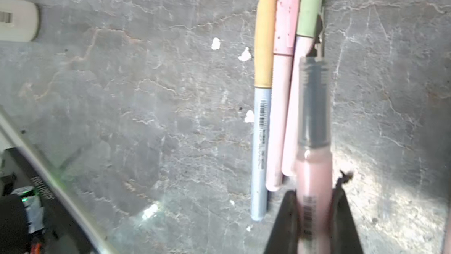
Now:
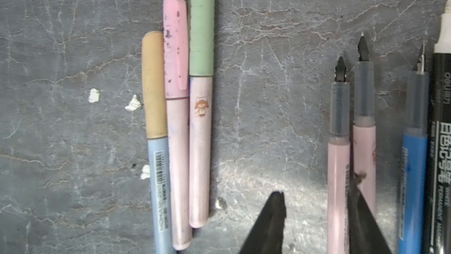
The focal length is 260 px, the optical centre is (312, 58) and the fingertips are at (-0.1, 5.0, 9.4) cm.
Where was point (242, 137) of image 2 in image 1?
[337, 102]
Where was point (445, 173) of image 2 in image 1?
out of view
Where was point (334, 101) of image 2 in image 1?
[443, 82]
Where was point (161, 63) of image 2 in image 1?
[273, 20]
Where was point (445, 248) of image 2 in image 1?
out of view
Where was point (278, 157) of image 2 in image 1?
[371, 129]
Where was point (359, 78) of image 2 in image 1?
out of view
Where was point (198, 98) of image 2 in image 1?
[301, 57]
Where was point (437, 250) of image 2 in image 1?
out of view
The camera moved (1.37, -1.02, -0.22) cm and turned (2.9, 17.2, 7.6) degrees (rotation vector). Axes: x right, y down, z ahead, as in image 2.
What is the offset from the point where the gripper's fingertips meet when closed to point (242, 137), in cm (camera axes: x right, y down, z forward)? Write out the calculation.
In image 1: (337, 102)
Lens distortion: small
Corrected for the turn = (337, 102) rotated by (-2.9, -17.2, -7.6) degrees = (265, 118)
Parallax in x = 265 - 242 = 23 px
Pixels from centre = 265 - 312 = -47 px
Depth = (focal length × move right - pixels from centre × move ahead) / parallax = (260 × 1.37 - (-47) × (-0.22)) / 23 = (356.2 - 10.34) / 23 = 345.86 / 23 = 15.0 cm
Right of the camera ≈ -4.1 cm
Down from the camera ≈ 4.3 cm
From the fingertips = (right, down, depth) - fingertips = (-4.1, 4.3, 15.0) - (-0.1, 5.0, 9.4) = (-4.0, -0.7, 5.6) cm
Between the fingers? no
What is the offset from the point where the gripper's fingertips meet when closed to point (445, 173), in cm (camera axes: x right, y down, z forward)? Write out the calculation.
In image 1: out of view, so can't triangulate
Depth ≈ 12.3 cm
Right of the camera ≈ 6.3 cm
Down from the camera ≈ 5.1 cm
From the fingertips = (right, down, depth) - fingertips = (6.3, 5.1, 12.3) - (-0.1, 5.0, 9.4) = (6.4, 0.1, 2.9) cm
Between the fingers? no
